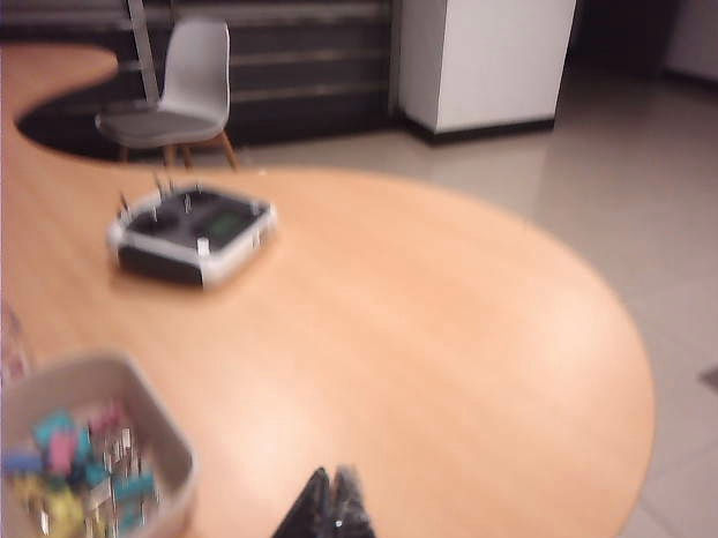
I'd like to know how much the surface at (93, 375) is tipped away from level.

Roughly 74°

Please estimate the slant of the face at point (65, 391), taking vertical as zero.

Roughly 17°

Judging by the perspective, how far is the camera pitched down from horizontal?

Roughly 30°

